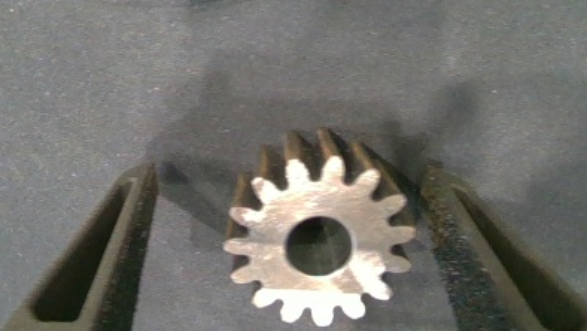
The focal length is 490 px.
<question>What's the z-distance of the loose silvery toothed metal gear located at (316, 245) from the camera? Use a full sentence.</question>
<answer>The range from the camera to the loose silvery toothed metal gear located at (316, 245) is 11.6 centimeters.</answer>
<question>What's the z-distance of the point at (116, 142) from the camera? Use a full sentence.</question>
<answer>The range from the camera to the point at (116, 142) is 12.3 centimeters.</answer>
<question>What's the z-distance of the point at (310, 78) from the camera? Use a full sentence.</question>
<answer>The range from the camera to the point at (310, 78) is 12.1 centimeters.</answer>
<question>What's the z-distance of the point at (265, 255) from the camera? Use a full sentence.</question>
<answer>The range from the camera to the point at (265, 255) is 10.5 centimeters.</answer>
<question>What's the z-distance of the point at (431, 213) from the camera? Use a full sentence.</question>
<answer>The range from the camera to the point at (431, 213) is 12.0 centimeters.</answer>
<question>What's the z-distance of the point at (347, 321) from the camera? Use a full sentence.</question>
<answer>The range from the camera to the point at (347, 321) is 14.4 centimeters.</answer>
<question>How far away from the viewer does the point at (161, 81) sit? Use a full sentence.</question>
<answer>The point at (161, 81) sits 11.9 centimeters from the camera.</answer>
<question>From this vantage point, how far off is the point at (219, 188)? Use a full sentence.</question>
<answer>The point at (219, 188) appears at a camera distance of 12.9 centimeters.</answer>
